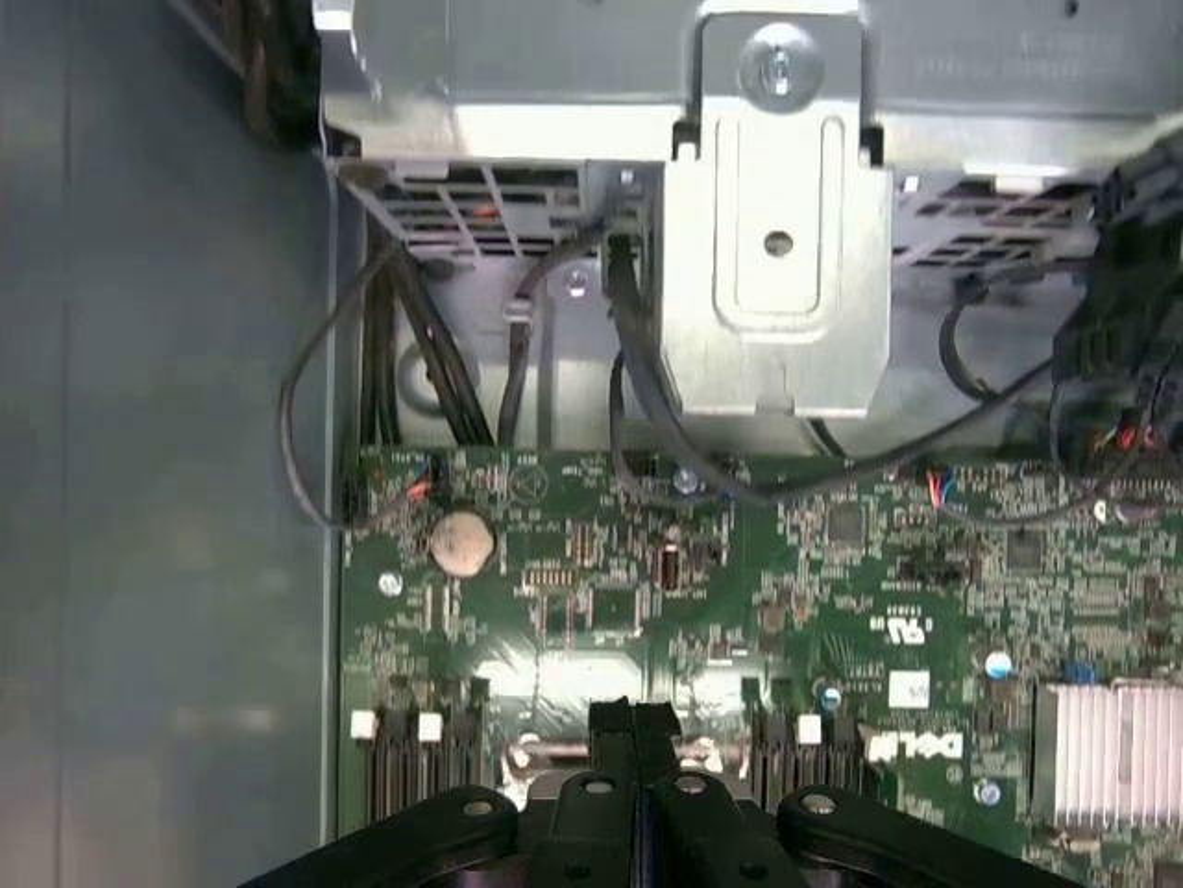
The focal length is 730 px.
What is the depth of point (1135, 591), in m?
0.237
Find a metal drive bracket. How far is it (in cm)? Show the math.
Position in the image: (773, 309)
Edge pixels: (662, 208), (890, 208)
Size in pixels = 890 - 662 = 228 px
Real size ≈ 4.8 cm
Distance from the camera = focal length × real size / size in pixels = 730 × 4.8 / 228 = 15.4 cm
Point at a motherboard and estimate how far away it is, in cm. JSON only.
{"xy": [971, 676], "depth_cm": 23.8}
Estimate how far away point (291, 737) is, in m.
0.210
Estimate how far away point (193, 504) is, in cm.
15.7
